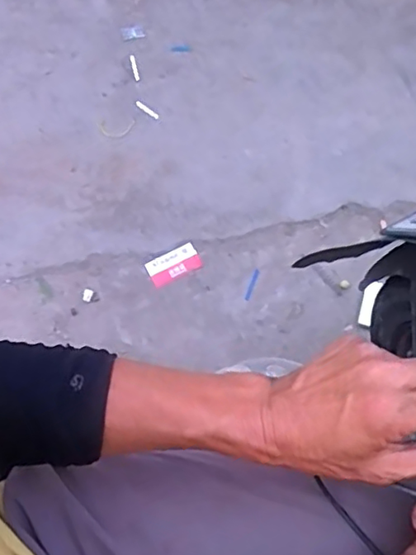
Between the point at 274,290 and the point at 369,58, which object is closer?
the point at 274,290

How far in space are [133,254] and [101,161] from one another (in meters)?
0.189

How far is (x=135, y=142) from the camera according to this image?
3.460 feet

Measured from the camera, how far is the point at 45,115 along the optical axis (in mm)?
1054

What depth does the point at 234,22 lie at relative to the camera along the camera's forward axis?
1120mm

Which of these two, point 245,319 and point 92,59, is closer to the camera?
point 245,319

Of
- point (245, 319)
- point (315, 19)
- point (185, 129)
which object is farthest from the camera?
point (315, 19)

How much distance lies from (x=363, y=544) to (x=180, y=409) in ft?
0.582

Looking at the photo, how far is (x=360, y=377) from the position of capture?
0.366 metres

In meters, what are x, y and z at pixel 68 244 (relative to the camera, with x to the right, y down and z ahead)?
(-0.238, -0.057, 0.978)

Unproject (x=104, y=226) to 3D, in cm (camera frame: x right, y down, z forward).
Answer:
(-17.9, -8.8, 99.3)

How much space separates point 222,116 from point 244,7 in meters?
0.245

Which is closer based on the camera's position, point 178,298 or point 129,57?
point 178,298

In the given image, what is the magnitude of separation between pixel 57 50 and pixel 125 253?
434mm

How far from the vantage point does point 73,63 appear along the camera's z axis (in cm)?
108.6

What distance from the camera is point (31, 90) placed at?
1070 mm

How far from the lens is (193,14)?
1.133 metres

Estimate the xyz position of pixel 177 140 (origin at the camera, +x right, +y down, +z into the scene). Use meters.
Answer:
(-0.057, -0.250, 1.055)

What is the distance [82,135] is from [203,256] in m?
0.315

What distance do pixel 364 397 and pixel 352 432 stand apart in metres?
0.022

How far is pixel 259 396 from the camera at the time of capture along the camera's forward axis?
40.3cm

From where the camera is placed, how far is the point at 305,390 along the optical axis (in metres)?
0.392

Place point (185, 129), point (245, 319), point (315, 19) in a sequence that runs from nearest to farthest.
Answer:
point (245, 319) → point (185, 129) → point (315, 19)
